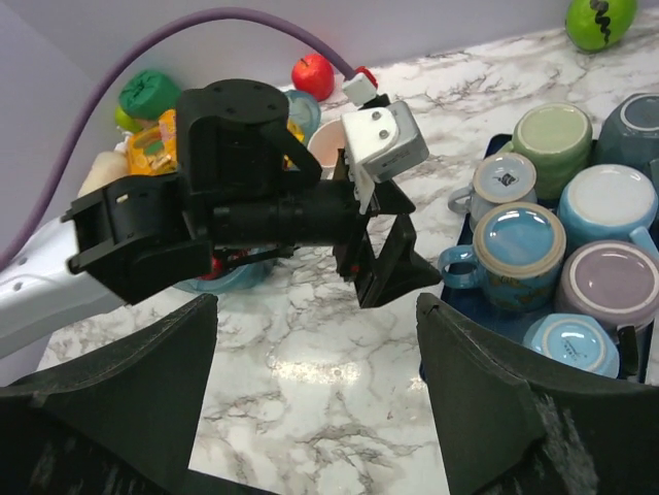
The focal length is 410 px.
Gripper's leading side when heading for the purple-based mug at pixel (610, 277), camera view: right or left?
right
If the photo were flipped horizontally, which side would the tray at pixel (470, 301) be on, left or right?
left
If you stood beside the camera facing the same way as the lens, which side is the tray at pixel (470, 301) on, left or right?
right
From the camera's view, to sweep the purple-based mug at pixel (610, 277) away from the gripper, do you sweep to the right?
yes
